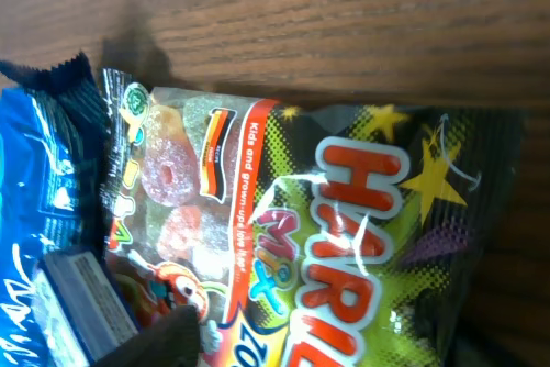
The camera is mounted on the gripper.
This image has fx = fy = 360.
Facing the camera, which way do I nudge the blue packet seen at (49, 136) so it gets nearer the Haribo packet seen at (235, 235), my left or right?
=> left
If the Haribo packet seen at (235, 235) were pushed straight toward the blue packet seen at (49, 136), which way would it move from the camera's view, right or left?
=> left
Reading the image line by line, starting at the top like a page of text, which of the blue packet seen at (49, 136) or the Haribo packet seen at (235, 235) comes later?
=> the Haribo packet
